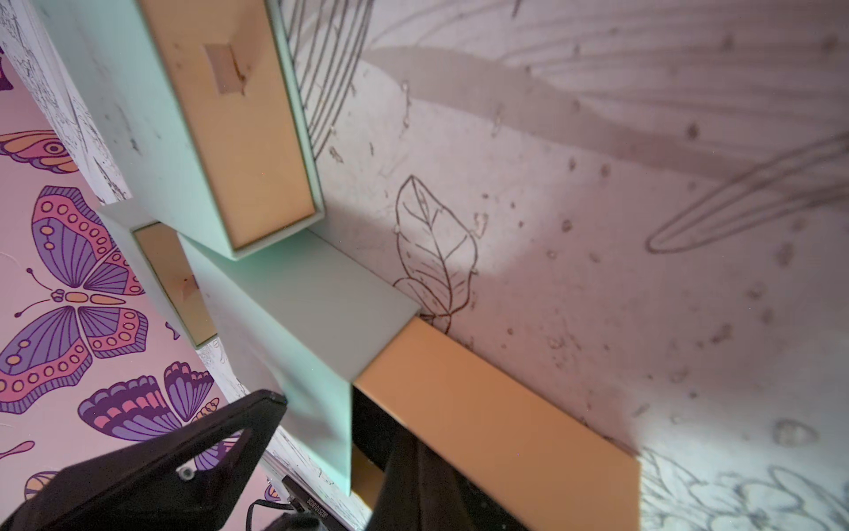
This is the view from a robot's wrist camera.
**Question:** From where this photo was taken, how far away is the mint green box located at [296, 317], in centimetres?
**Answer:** Approximately 9.5cm.

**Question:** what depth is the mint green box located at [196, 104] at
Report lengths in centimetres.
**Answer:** Approximately 7.5cm.

